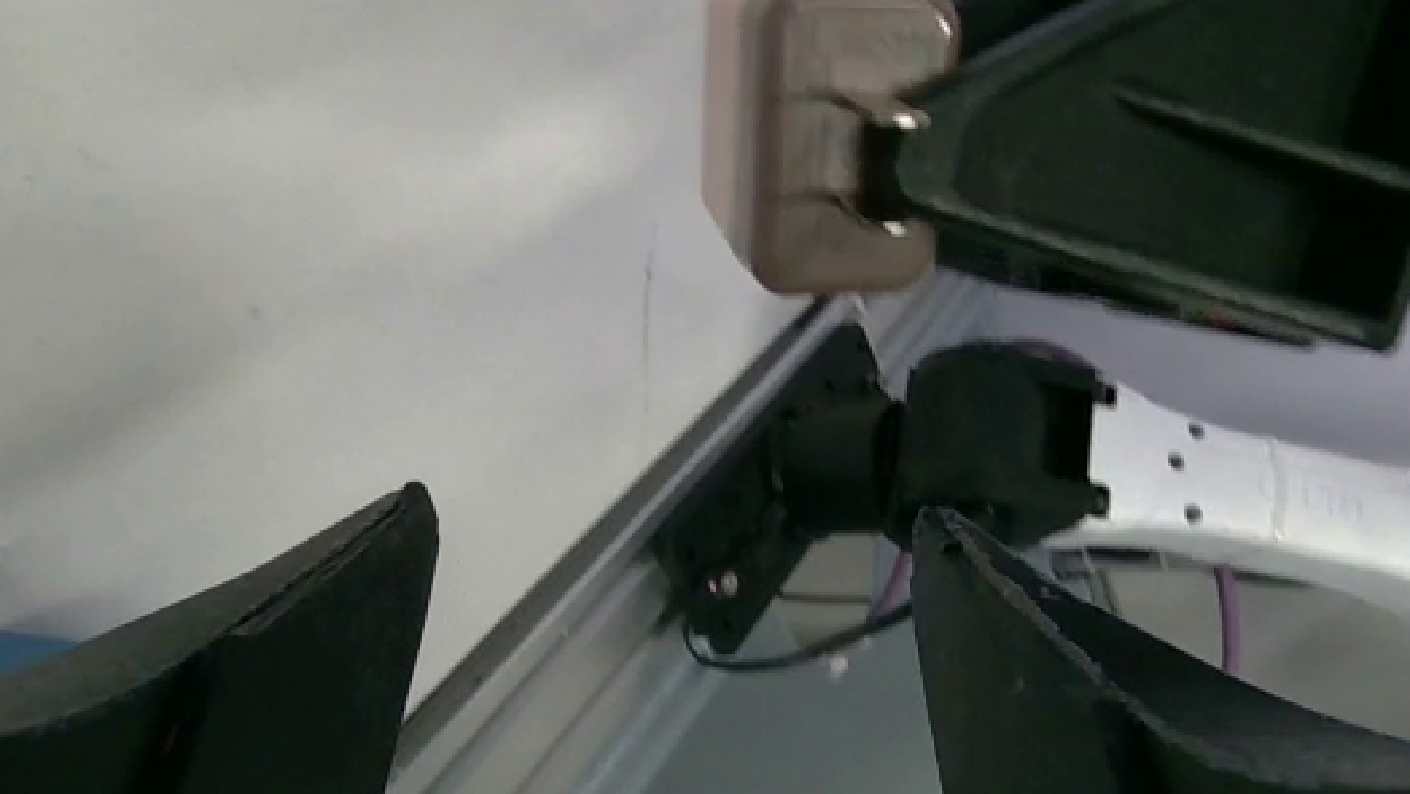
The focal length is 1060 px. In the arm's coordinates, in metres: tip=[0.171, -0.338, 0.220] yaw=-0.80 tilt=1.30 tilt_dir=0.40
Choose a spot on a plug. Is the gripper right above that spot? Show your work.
Plug: at (827, 135)
Going straight down, the gripper lands at: (68, 569)
Offset right in the image ≈ -0.008 m (measured parallel to the ground, though from here the point appears right of the landing spot)
Offset up in the image ≈ 0.047 m
Image right, in the arm's axes = (cos(yaw), sin(yaw)) = (cos(-0.80), sin(-0.80)) = (0.697, -0.717)
Image up, in the arm's axes = (-sin(yaw), cos(yaw)) = (0.717, 0.697)
Move = offset right * image right + offset up * image up = -0.008 * (0.697, -0.717) + 0.047 * (0.717, 0.697) = (0.028, 0.038) m
Goal = tip + move = (0.171, -0.338) + (0.028, 0.038) = (0.199, -0.300) m
Length of the move = sqrt(0.028^2 + 0.038^2) = 0.047 m
Lined up (within 0.02 m)? 0.047 >= 0.02, so no
